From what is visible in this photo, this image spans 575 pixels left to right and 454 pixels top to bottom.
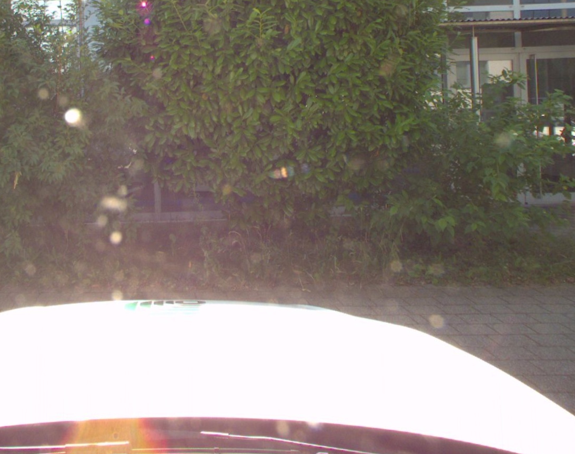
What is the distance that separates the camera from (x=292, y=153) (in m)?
4.58

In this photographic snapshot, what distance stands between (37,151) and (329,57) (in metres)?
2.50

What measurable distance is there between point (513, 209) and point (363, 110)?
1441 millimetres

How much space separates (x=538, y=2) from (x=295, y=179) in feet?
28.8

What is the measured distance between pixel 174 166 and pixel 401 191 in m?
2.11

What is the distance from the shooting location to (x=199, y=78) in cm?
418

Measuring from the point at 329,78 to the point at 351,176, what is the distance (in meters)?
1.11

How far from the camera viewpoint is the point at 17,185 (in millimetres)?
3670

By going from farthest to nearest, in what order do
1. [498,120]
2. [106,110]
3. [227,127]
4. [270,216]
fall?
1. [498,120]
2. [270,216]
3. [227,127]
4. [106,110]

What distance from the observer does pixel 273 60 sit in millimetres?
4193

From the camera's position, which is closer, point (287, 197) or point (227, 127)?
point (227, 127)

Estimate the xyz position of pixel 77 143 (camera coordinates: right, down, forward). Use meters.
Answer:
(-1.64, -0.60, 3.76)

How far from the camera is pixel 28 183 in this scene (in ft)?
13.8

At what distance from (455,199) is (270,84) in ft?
7.20

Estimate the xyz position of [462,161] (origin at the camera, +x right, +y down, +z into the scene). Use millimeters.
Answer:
(1611, -657, 5454)

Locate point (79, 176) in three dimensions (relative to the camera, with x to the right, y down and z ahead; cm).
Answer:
(-167, -36, 392)

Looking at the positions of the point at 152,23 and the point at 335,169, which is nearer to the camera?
the point at 152,23

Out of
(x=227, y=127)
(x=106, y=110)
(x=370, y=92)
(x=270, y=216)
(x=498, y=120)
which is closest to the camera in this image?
(x=106, y=110)

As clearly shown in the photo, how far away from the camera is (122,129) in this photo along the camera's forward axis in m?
4.28

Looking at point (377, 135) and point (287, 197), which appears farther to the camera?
point (287, 197)

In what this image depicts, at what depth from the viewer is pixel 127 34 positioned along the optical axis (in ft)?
13.7

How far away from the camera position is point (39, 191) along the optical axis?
408 centimetres

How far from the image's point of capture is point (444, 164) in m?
5.15
